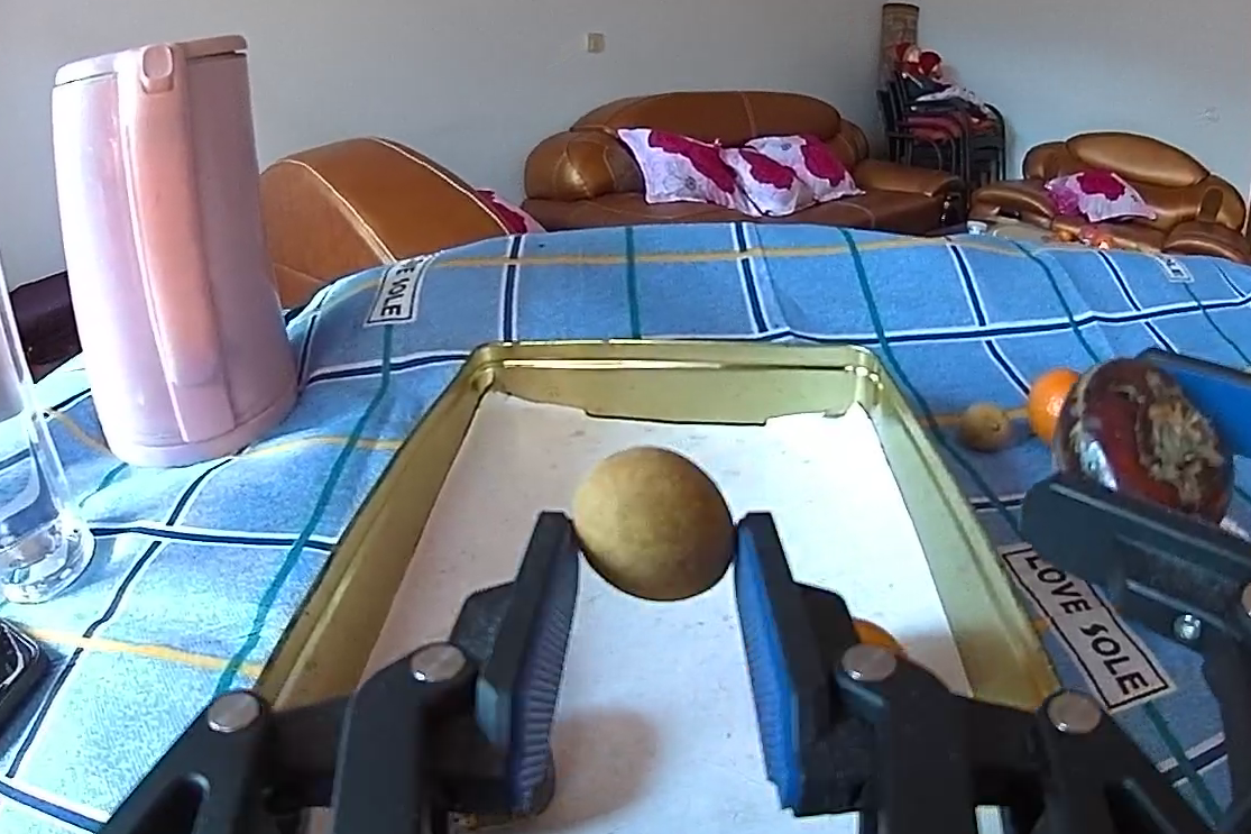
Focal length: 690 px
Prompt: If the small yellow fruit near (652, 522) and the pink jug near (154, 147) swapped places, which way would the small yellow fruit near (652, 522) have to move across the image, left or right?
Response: left

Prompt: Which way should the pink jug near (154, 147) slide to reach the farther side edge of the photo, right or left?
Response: right

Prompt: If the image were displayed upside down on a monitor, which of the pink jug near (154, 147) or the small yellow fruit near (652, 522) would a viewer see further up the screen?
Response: the small yellow fruit

